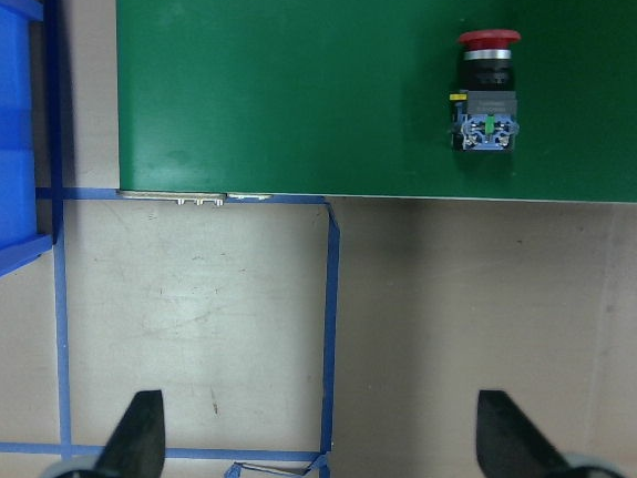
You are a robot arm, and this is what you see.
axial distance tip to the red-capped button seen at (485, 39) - 20.0 cm.
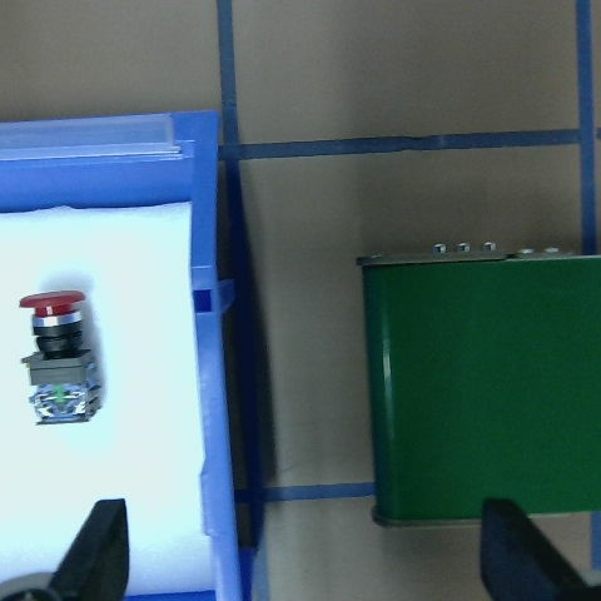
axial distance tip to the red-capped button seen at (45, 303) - 18.1 cm.
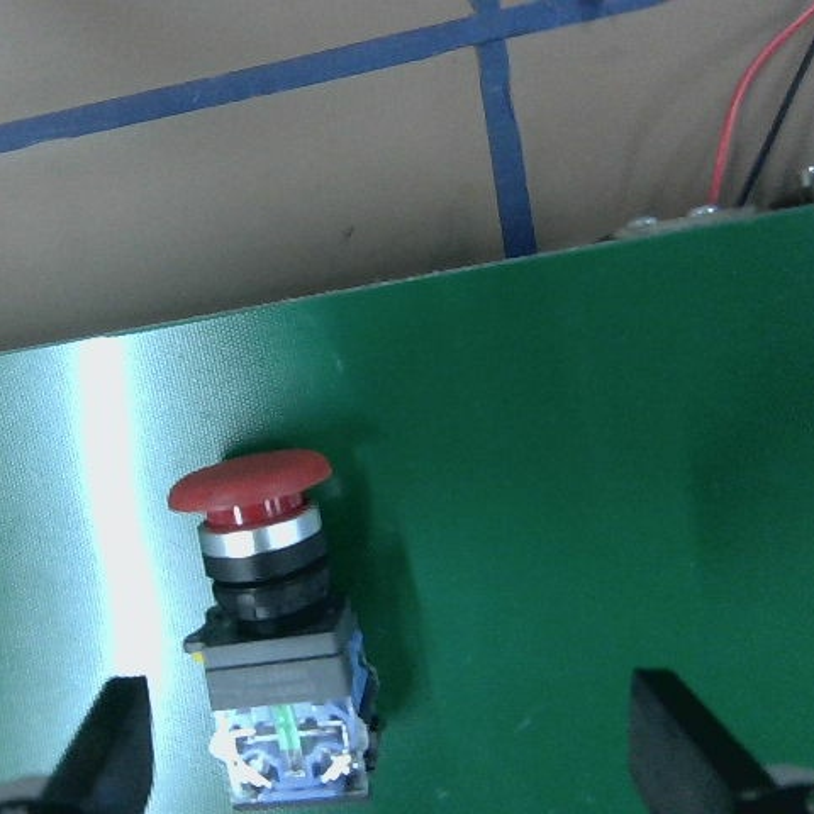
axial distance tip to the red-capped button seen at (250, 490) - 2.7 cm.
